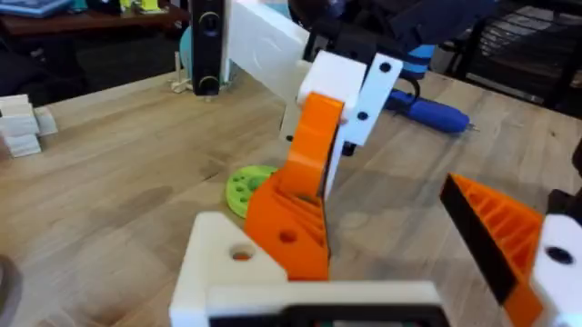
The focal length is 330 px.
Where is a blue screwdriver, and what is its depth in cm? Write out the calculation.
Location: (433, 113)
Edges: (429, 125), (436, 103)
Span in the image = sqrt((436 - 429)**2 + (125 - 103)**2) = 23 px
Real span ~ 4.4 cm
Distance from the camera = focal length * real span / span in the image = 330 * 4.4 / 23 = 63.1 cm
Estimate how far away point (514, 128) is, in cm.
69.4
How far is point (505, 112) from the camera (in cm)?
76.0
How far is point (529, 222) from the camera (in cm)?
12.7
